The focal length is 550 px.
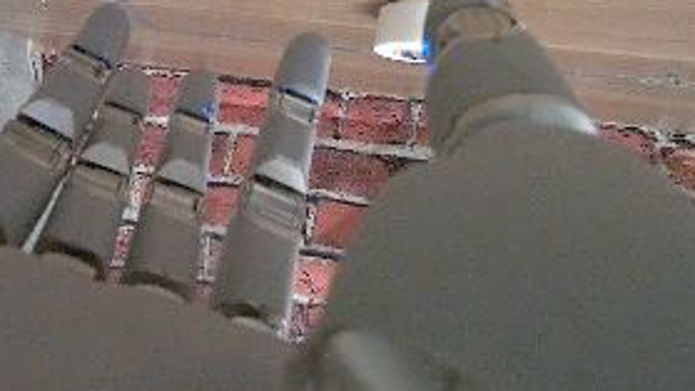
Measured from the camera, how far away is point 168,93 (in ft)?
2.548

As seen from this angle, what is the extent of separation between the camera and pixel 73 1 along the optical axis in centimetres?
42.3

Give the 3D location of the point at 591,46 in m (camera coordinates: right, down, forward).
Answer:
(0.153, -0.093, 0.419)

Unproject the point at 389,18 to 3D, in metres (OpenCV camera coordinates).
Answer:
(0.023, -0.100, 0.352)

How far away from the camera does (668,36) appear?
0.382m

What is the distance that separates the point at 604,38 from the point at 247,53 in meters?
0.313

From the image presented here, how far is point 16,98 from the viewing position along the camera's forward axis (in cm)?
63.9

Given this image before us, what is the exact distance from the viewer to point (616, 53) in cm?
43.5

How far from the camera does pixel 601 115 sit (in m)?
0.743

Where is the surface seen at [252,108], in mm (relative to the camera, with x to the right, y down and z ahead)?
(-138, -116, 785)

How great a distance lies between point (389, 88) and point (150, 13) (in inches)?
13.35

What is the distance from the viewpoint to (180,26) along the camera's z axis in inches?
18.50

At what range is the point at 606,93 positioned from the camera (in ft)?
1.941

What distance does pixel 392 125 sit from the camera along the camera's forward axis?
2.588 ft
